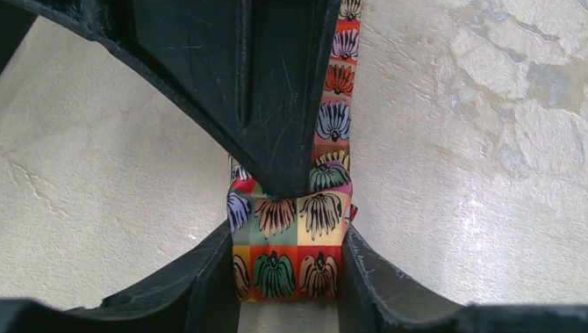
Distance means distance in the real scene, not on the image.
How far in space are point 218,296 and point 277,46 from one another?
6.4 cm

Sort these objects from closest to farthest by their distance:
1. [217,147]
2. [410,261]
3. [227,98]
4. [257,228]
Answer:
[227,98] → [257,228] → [410,261] → [217,147]

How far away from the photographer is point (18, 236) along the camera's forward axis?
0.168 metres

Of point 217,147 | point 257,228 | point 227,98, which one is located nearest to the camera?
point 227,98

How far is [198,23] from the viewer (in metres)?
0.090

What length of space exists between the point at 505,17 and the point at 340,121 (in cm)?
11.6

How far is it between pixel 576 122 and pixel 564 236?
2.14 inches

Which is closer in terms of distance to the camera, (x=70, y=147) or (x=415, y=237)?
(x=415, y=237)

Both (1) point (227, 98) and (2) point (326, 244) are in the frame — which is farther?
(2) point (326, 244)

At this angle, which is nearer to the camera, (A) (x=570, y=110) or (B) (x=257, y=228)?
(B) (x=257, y=228)

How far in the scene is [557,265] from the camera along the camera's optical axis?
146mm

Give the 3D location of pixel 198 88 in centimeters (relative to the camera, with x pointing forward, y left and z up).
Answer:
(9.8, 2.4, 2.0)

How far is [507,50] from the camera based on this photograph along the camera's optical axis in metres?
0.182

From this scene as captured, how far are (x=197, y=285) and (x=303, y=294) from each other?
56 mm

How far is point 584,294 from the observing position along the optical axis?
0.142 meters

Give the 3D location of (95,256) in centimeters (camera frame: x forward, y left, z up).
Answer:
(16.3, 8.4, -3.8)

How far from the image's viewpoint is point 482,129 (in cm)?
16.9

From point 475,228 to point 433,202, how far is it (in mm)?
20

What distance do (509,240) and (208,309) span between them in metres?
0.126

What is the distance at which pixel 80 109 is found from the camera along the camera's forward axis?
189 millimetres

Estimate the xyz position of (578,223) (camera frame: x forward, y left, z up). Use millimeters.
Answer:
(151, -118, -24)

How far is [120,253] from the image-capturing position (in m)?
0.163

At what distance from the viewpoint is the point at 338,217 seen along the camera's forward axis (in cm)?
12.8
